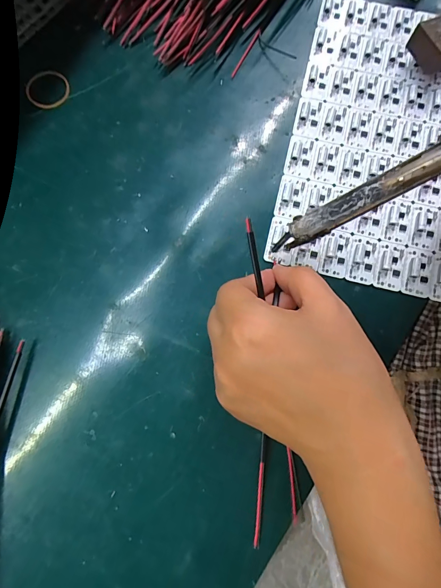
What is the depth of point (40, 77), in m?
0.254
